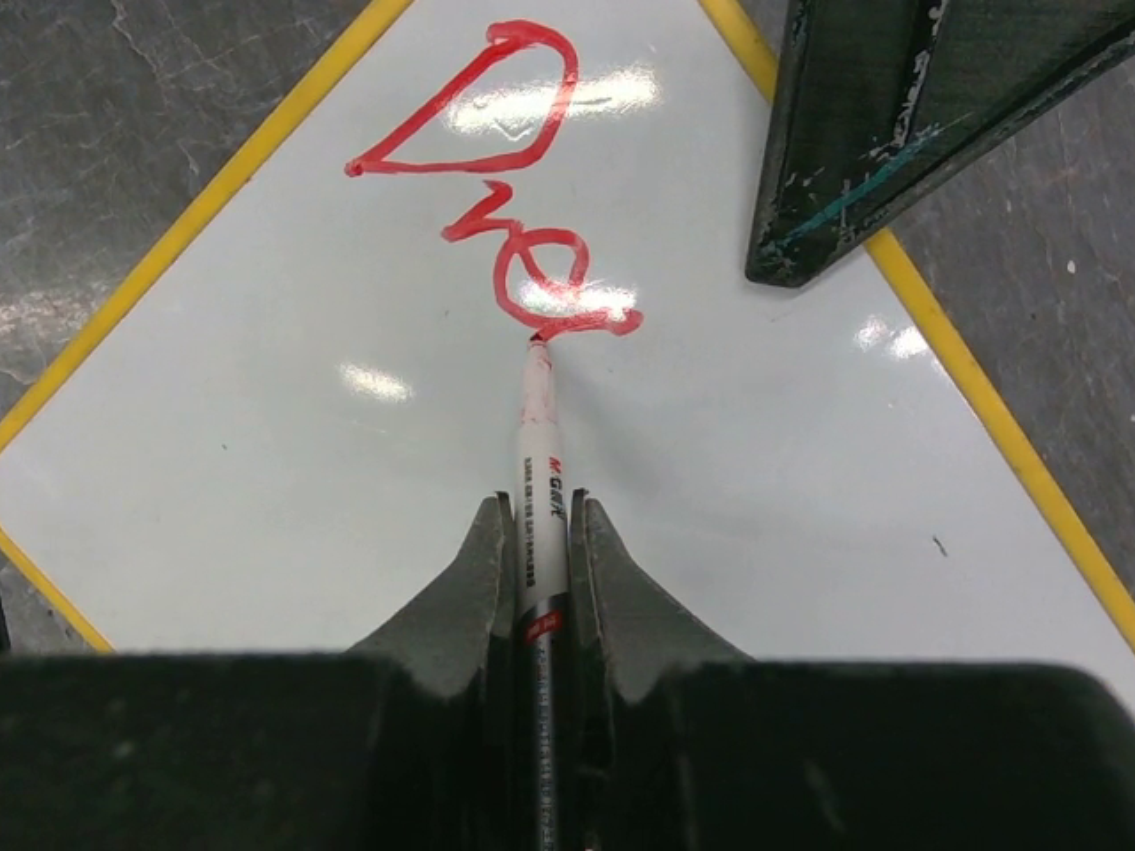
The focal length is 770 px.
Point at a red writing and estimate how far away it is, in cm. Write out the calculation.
Pixel: (371, 163)
Endpoints: (440, 89), (517, 169)
Size in pixels = √((517 − 440)² + (169 − 89)²) = 111 px
Actual size ≈ 2.5 cm
Distance from the camera = focal length × actual size ÷ size in pixels = 770 × 2.5 ÷ 111 = 17.3 cm
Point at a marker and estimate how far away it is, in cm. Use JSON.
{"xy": [548, 594], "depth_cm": 9.6}
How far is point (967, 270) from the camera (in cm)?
41.9
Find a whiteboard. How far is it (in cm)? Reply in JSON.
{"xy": [234, 474], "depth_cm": 22.3}
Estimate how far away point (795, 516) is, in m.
0.185
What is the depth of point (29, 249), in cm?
28.9
